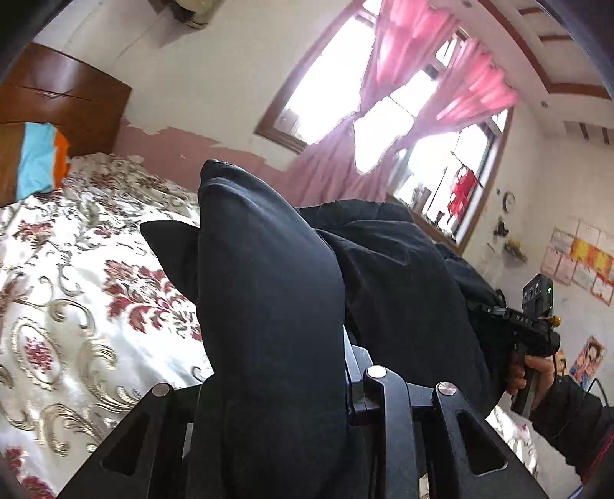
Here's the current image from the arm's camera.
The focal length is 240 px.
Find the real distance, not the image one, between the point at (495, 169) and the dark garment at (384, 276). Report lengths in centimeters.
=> 226.6 cm.
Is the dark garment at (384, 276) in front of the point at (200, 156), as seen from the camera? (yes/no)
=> Yes.
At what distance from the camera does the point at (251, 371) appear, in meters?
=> 0.066 m.
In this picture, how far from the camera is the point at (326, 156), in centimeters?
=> 121.0 cm.
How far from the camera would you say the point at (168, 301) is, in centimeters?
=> 31.0 cm.
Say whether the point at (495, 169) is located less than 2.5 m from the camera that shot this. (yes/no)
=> Yes.
